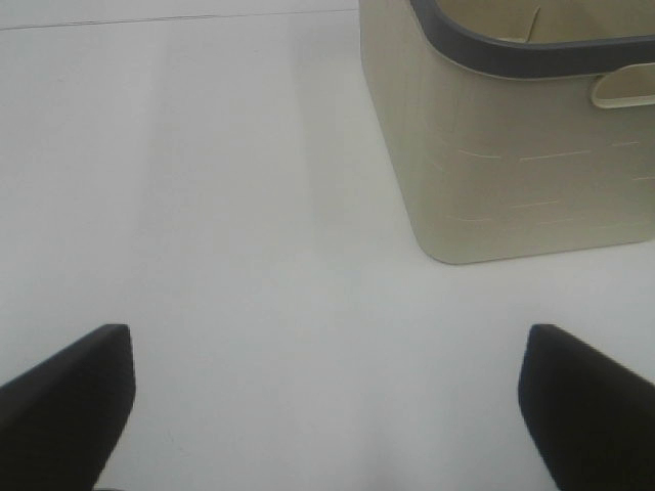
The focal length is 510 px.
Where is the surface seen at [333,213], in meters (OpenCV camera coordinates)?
(0.005, -0.013, 0.461)

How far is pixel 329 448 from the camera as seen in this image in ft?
1.097

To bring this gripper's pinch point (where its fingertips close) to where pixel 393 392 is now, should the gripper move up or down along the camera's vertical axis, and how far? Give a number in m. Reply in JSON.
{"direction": "down", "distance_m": 0.083}

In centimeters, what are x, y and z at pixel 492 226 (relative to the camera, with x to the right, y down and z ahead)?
(12.2, -0.1, 37.7)

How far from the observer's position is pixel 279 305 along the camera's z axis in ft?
1.321

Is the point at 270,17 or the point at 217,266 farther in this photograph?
the point at 270,17

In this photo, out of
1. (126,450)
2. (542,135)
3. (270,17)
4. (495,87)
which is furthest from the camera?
(270,17)

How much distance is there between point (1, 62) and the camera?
0.626 m

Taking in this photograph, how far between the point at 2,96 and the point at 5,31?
5.82 inches

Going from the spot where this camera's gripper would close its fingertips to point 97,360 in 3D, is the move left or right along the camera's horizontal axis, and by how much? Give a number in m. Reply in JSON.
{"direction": "left", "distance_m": 0.045}

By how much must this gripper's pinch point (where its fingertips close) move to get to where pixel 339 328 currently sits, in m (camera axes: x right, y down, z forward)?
(0.009, 0.046, 0.268)

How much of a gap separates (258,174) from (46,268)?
0.199 m

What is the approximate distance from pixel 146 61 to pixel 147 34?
0.061 meters

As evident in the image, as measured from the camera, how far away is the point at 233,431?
0.343 metres

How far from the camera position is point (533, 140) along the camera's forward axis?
1.001 feet

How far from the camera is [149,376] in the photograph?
1.212ft

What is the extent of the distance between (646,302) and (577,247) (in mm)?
63

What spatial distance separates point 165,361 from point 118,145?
25.4 centimetres

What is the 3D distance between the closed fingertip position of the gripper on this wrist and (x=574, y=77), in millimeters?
222

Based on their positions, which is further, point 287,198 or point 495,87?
point 287,198

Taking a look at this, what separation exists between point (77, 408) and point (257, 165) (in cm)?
42.0

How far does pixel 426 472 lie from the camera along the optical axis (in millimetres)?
324

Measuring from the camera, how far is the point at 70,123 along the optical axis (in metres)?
0.550

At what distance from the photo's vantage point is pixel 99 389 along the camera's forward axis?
4.03 inches

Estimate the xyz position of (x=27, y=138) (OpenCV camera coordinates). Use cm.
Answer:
(-31.2, -9.2, 53.7)

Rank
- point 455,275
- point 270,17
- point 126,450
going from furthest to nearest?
1. point 270,17
2. point 455,275
3. point 126,450

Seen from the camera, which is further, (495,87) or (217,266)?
(217,266)
